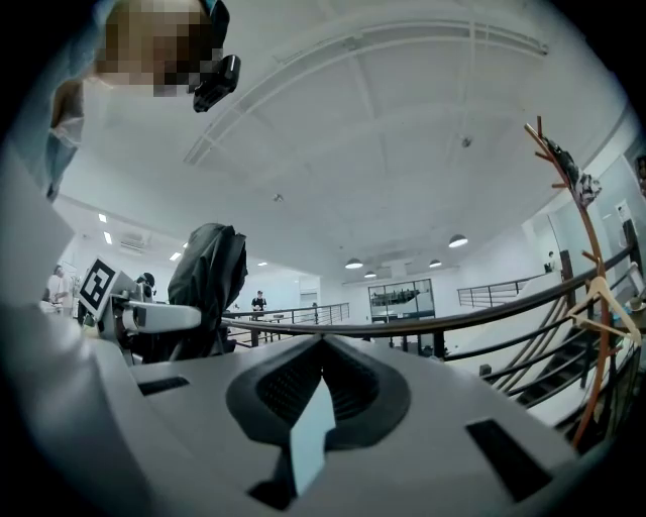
Operator: How far into the scene is the umbrella at (206,279), counting from the camera?
Robot: Around 0.5 ft.
Operator: I want to know how far the spot at pixel (399,142) is from the camera.
Robot: Around 7.2 ft.
Operator: Checking: how far is the spot at pixel (427,180) from my camera right now?
Robot: Around 9.3 ft.
Operator: Relative to the camera, is the spot at pixel (414,182) nearer than the spot at pixel (263,150)? Answer yes or no.
Robot: No.
Operator: The spot at pixel (260,151) is how far from the camera?
Robot: Around 6.8 ft.
Operator: Say the depth of the spot at pixel (303,160).
Robot: Around 7.9 ft.
